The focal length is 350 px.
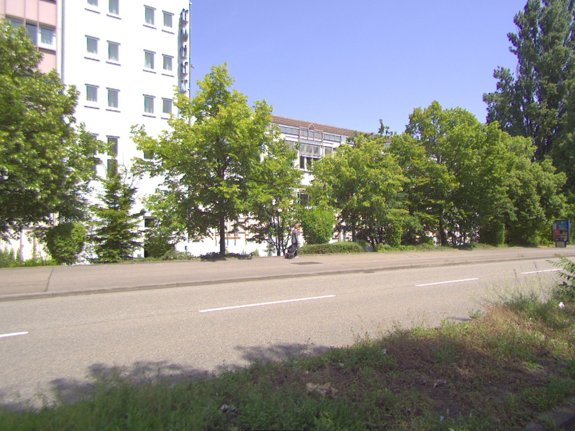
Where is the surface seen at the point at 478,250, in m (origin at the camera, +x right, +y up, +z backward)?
(11.73, -2.10, -22.17)

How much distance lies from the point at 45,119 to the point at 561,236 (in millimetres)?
38750

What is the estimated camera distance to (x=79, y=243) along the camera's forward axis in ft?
44.6

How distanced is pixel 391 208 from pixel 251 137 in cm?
1237

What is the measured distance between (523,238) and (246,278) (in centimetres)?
3115

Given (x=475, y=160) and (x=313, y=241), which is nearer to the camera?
(x=313, y=241)

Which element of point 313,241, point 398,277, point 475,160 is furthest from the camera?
point 475,160

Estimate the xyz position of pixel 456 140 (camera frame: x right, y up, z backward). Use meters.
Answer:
(11.54, 4.90, -24.71)

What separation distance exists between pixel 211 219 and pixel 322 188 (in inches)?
309

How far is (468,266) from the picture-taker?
1441cm

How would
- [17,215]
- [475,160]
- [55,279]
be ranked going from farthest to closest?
[475,160] > [17,215] > [55,279]

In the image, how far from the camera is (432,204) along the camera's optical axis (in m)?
26.9

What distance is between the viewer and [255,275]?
11.3 m

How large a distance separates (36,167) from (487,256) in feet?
67.6

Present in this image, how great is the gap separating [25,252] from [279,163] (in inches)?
614

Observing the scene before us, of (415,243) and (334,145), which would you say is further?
(334,145)

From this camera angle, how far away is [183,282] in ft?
32.9

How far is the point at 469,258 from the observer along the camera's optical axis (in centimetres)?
1774

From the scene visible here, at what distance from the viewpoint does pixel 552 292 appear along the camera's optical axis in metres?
6.15

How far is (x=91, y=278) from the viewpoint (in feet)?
32.8

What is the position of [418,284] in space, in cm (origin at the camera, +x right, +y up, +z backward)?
(357, -180, -973)

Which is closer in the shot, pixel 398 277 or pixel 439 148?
pixel 398 277

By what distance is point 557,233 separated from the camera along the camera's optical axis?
32.5 m
